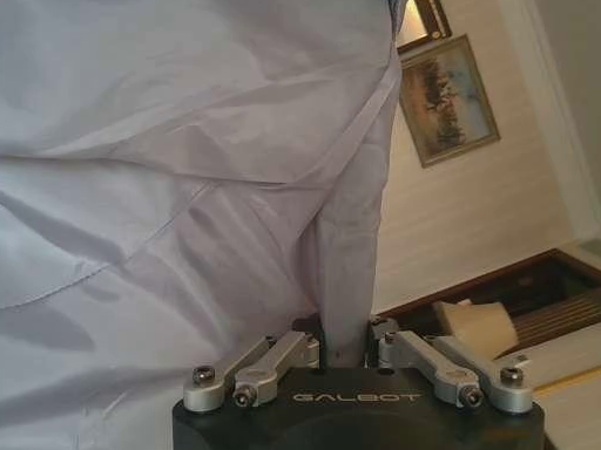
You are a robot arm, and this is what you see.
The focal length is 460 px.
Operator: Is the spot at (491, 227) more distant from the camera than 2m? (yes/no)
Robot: Yes.
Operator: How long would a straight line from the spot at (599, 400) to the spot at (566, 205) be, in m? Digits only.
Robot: 1.98
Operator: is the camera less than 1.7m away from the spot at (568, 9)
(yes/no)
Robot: No.
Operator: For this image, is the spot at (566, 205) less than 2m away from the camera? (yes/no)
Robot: No.
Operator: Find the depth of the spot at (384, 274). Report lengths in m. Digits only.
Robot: 3.57
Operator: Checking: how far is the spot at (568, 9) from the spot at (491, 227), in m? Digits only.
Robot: 1.58
